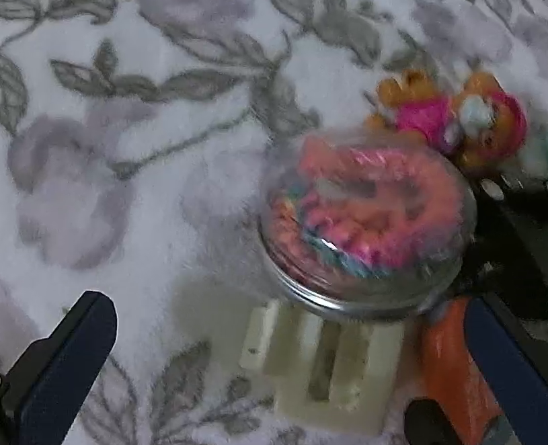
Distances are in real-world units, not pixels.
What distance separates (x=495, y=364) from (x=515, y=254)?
5.5cm

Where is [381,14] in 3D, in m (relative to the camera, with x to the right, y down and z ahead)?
(0.056, -0.108, 0.191)

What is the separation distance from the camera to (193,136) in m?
0.155

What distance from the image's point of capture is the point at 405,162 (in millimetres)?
123

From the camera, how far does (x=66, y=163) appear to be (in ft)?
0.463

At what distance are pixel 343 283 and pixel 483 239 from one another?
6.1 cm

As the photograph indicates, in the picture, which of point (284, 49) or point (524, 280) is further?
point (284, 49)

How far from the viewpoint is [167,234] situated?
0.145m

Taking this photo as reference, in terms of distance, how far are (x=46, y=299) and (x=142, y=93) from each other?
0.088m

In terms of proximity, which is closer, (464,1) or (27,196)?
(27,196)

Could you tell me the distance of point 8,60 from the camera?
14.3 centimetres

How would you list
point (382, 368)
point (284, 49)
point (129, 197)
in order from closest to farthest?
point (382, 368), point (129, 197), point (284, 49)

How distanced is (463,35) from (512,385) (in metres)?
0.199

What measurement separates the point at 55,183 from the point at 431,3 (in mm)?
216

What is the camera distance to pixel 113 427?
4.90 inches

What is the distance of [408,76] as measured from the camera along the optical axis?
177mm

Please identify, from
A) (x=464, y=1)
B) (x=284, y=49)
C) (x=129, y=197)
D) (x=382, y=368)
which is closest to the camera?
(x=382, y=368)

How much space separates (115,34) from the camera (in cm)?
15.7

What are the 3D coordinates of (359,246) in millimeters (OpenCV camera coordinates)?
(23, 7, 109)

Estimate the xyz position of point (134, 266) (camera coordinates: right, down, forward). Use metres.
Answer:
(-0.049, 0.016, 0.139)

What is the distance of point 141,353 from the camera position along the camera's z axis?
13.3 centimetres

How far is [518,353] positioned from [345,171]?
0.234 ft
